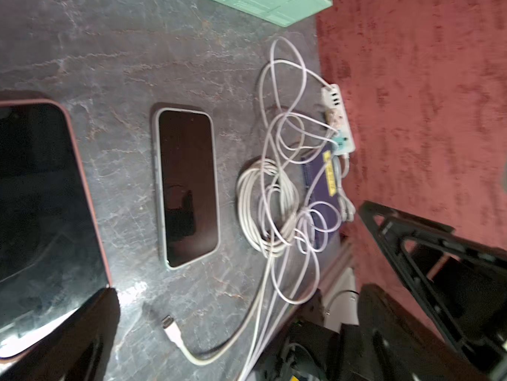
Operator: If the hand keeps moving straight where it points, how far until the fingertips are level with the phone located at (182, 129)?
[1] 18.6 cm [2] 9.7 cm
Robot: 1
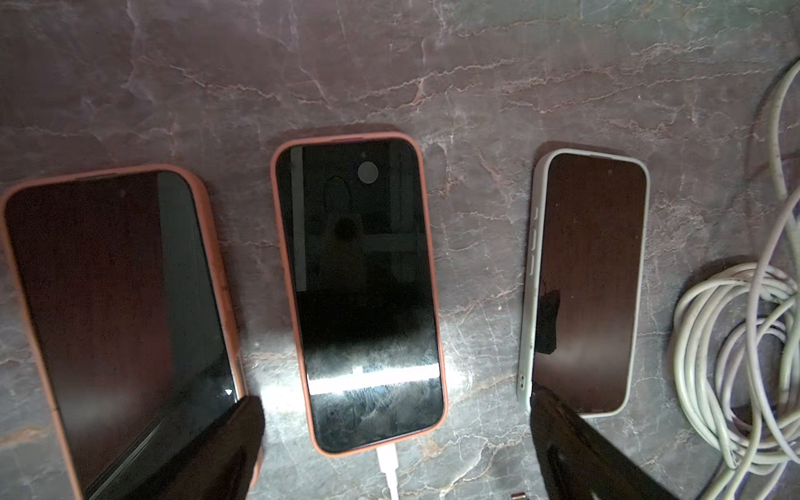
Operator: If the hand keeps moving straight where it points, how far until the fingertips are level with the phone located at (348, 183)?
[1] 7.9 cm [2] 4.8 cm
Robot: 1
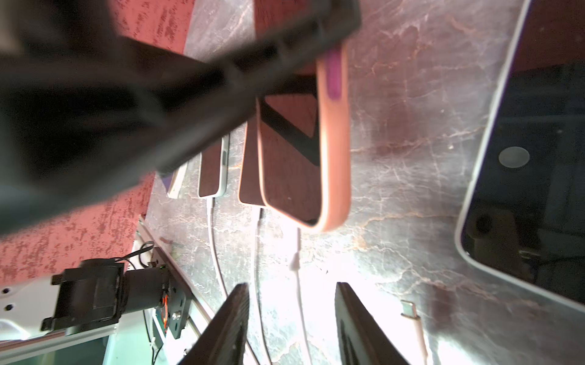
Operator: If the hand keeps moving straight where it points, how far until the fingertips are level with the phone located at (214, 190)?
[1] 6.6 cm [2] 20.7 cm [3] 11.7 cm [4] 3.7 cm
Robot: 2
